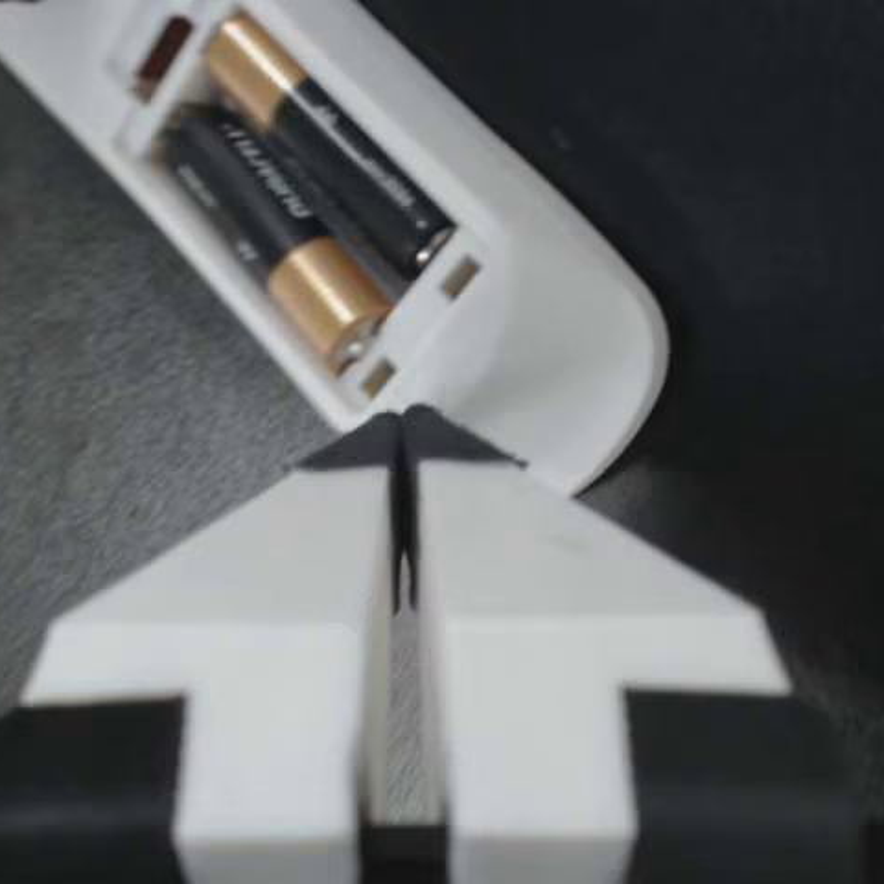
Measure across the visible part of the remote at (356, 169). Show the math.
Physical span ≈ 4.6 cm
Edges: (223, 297), (443, 87)
Span in the image = √((443 − 223)² + (297 − 87)²) = 304 px
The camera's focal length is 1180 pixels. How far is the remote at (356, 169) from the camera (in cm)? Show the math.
Distance = focal length × physical span / span in the image = 1180 × 4.6 / 304 = 17.9 cm
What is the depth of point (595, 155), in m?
0.175
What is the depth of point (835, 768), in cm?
5.8
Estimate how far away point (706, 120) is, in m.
0.166
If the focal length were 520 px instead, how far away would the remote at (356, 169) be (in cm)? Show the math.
Distance = focal length × physical span / span in the image = 520 × 4.6 / 304 = 7.9 cm
